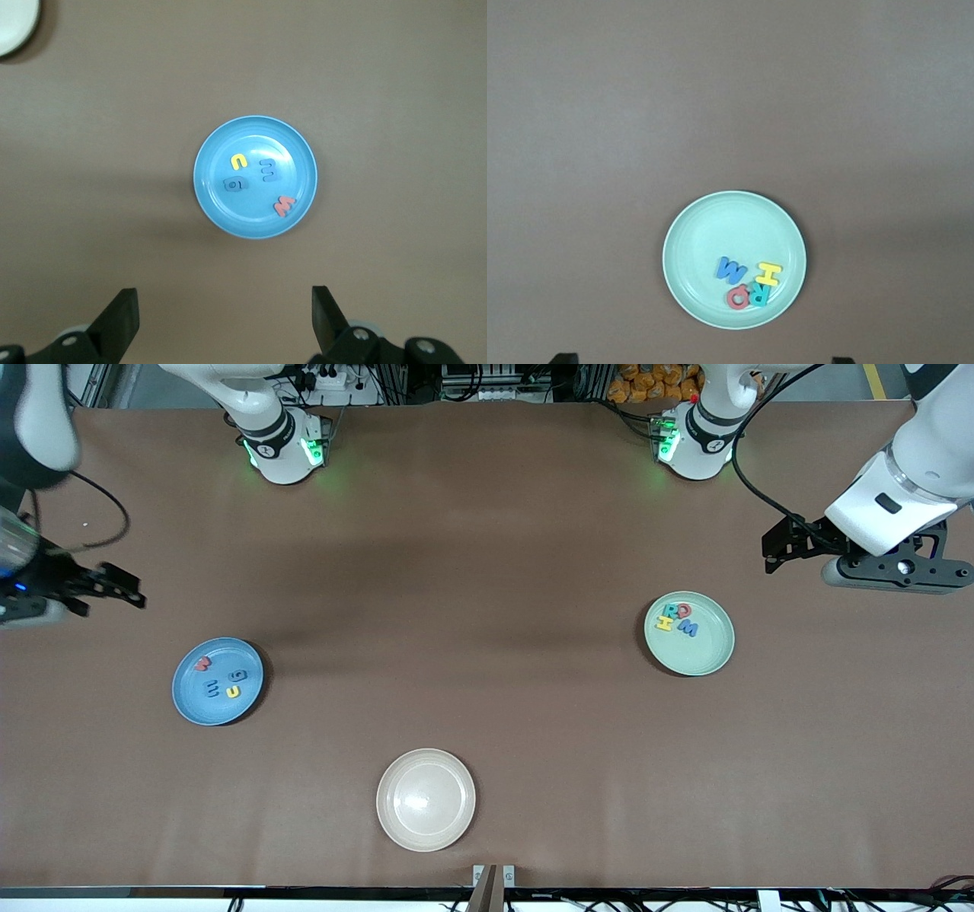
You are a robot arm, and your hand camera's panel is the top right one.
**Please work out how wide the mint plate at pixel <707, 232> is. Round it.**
20 cm

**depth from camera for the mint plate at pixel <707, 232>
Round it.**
61 cm

